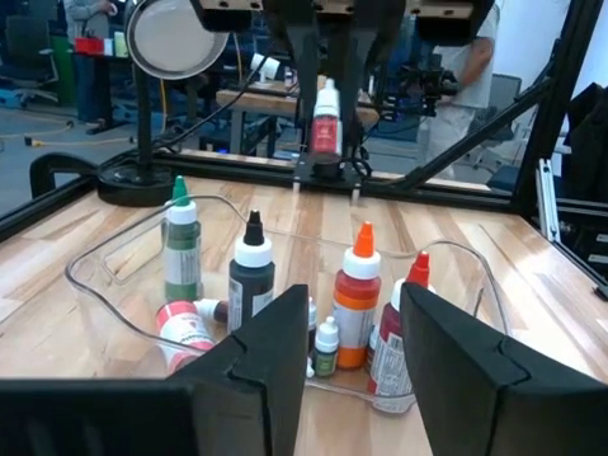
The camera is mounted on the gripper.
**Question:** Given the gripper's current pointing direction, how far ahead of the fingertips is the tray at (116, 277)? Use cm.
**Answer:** 28.5 centimetres ahead.

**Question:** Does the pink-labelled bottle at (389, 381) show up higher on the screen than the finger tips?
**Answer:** No.

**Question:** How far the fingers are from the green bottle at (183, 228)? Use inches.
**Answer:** I'd put it at 11.3 inches.

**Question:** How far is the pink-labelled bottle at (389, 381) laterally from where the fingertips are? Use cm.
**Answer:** Roughly 3.8 centimetres right for the pink-labelled bottle at (389, 381).

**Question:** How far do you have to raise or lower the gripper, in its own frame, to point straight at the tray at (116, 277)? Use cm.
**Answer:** The gripper's vertical error to the tray at (116, 277), expressed in its own frame, is 13.2 centimetres down.

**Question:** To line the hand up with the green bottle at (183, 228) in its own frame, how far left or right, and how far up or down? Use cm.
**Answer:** The in-plane displacement from the gripper axis to the green bottle at (183, 228) amounts to 13.2 centimetres left and 6.4 centimetres down.

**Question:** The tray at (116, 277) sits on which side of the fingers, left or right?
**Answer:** Left, I think.

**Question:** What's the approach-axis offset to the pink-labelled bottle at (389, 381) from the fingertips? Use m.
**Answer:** 0.145 metres.

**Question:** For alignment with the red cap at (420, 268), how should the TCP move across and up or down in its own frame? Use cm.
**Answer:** The in-plane displacement from the gripper axis to the red cap at (420, 268) amounts to 5.4 centimetres right and 5.8 centimetres down.

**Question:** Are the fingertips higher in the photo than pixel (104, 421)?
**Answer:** Yes.

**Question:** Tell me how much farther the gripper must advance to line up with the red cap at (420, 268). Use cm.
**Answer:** It's 14.7 centimetres.

